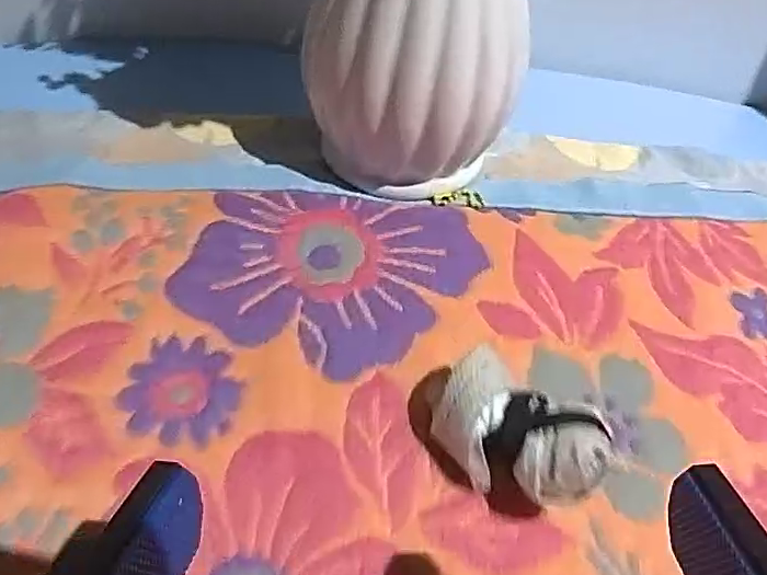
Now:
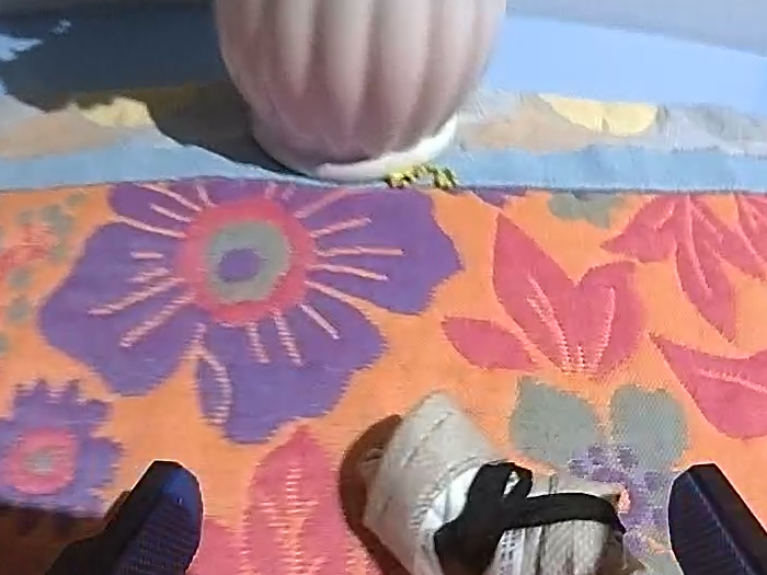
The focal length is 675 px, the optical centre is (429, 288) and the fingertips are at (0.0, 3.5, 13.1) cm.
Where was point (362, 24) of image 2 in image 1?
[427, 84]
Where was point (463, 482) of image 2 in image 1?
[501, 402]
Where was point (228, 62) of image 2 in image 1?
[314, 104]
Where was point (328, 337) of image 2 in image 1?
[395, 310]
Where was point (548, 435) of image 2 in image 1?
[554, 384]
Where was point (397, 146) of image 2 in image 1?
[440, 173]
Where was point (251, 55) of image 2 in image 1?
[339, 102]
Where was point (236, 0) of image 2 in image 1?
[329, 59]
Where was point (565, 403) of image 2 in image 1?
[566, 363]
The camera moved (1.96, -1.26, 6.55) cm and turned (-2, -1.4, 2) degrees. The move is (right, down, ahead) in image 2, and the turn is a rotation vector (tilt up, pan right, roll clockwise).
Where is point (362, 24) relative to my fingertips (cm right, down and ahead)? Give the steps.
In image 1: (427, 84)
Lens distortion: significant, but it mostly cancels in the depth
Corrected for the turn = (427, 84) rotated by (2, 1.4, -2) degrees = (436, 58)
Parallax in x = 436 - 362 = 74 px
Pixels from centre = 436 - 429 = 7 px
Depth = (focal length × move right - pixels from centre × move ahead) / parallax = (675 × 1.96 - 7 × 6.55) / 74 = (1323 - 45.85) / 74 = 1277.15 / 74 = 17.3 cm
Right of the camera ≈ -1.8 cm
Down from the camera ≈ -7.1 cm
Offset = (right, down, depth) - fingertips = (-1.8, -7.1, 17.3) - (0.0, 3.5, 13.1) = (-1.8, -10.6, 4.2) cm
If I closed now, would that point be between the fingertips? no
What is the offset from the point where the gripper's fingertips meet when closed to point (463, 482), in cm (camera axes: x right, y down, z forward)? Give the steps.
In image 1: (501, 402)
Lens distortion: small
Corrected for the turn = (501, 402) rotated by (2, 1.4, -2) degrees = (521, 375)
Parallax in y = 375 - 482 = -107 px
Pixels from centre = 375 - 288 = 87 px
Depth = (focal length × move down - pixels from centre × move ahead) / parallax = (675 × (-1.26) - 87 × 6.55) / (-107) = (-850.5 - 569.85) / (-107) = -1420.35 / (-107) = 13.3 cm
Right of the camera = (x - centre x) × depth / focal length = (463 - 429) × 13.3 / 675 = 0.7 cm
Down from the camera = (y - centre y) × depth / focal length = (482 - 288) × 13.3 / 675 = 3.8 cm
Offset = (right, down, depth) - fingertips = (0.7, 3.8, 13.3) - (0.0, 3.5, 13.1) = (0.7, 0.3, 0.2) cm
If I closed now, would that point be between the fingertips? yes
